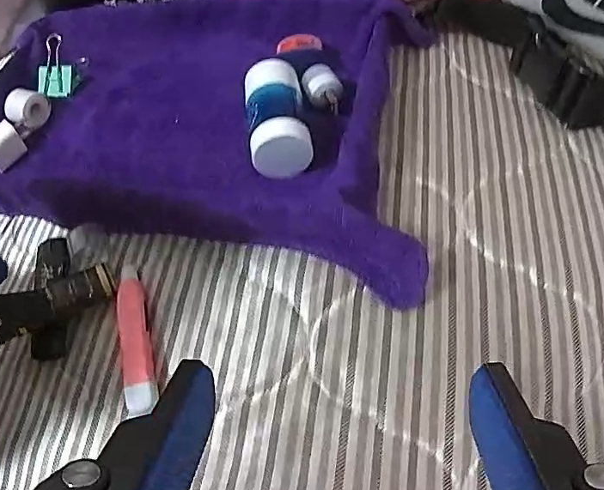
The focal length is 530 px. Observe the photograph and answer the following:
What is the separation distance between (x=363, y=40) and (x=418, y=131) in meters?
0.084

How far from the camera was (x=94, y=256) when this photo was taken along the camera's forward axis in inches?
12.24

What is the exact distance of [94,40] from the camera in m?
0.436

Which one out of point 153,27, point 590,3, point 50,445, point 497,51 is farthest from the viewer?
point 153,27

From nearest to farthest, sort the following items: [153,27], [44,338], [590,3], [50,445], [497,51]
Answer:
1. [50,445]
2. [44,338]
3. [590,3]
4. [497,51]
5. [153,27]

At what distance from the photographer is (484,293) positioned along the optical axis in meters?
0.261

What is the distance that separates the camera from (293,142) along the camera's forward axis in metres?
0.296

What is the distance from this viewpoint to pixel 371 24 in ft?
1.157

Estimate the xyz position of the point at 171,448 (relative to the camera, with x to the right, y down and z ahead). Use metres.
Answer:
(-0.024, 0.037, 0.089)

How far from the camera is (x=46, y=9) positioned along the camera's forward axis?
0.477m

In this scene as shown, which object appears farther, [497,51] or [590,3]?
[497,51]

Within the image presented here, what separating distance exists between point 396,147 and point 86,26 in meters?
0.317

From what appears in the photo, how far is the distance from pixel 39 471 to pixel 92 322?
0.300 feet

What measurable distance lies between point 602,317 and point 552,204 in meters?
0.076

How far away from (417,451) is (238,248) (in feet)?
0.486

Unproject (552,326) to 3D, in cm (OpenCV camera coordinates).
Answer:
(12.6, 4.2, 24.4)

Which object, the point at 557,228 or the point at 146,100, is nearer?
the point at 557,228

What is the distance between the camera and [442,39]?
38.9cm

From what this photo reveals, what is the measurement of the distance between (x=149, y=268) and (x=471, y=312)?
0.597 ft

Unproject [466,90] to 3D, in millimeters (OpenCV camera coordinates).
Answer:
(116, -110, 352)

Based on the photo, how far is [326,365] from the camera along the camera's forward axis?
0.252 m

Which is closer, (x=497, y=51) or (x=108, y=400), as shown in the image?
(x=108, y=400)

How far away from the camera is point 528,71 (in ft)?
1.090
